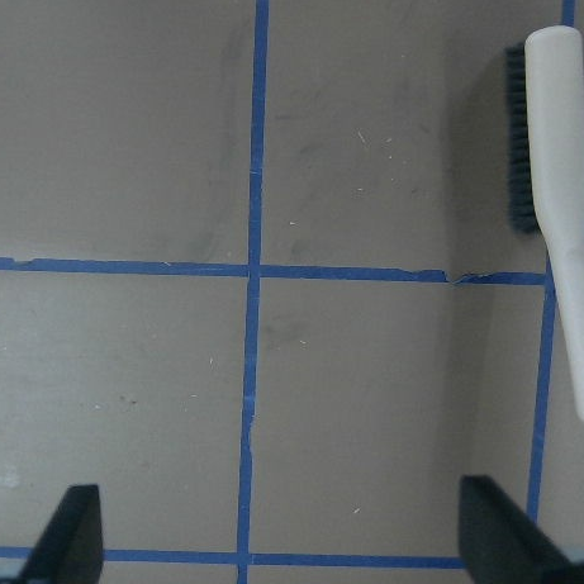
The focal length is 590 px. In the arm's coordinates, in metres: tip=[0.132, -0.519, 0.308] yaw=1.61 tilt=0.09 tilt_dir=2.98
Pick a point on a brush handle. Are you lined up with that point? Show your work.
Brush handle: pixel (554, 61)
Where the gripper would land: (244, 347)
Error right in the picture ≈ 0.216 m
Error up in the picture ≈ 0.200 m
Picture right, in the arm's axes = (cos(yaw), sin(yaw)) = (cos(1.61), sin(1.61)) = (-0.039, 0.999)
Picture up, in the arm's axes = (-sin(yaw), cos(yaw)) = (-0.999, -0.039)
Move = error right × picture right + error up × picture up = 0.216 × (-0.039, 0.999) + 0.200 × (-0.999, -0.039) = (-0.208, 0.208) m
Target = tip + move = (0.132, -0.519) + (-0.208, 0.208) = (-0.076, -0.311) m
Length of the move = √((-0.208)² + 0.208²) = 0.294 m
Lined up (within 0.02 m)? 0.294 ≥ 0.02, so no
